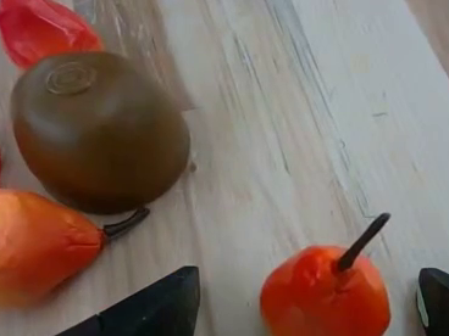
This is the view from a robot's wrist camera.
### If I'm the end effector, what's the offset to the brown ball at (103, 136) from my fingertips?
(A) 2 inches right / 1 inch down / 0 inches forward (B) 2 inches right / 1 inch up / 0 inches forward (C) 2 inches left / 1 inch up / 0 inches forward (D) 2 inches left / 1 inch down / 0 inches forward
(C)

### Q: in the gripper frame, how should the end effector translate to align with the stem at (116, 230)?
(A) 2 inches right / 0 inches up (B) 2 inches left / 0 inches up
(B)

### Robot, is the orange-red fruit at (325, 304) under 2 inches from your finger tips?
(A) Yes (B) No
(A)

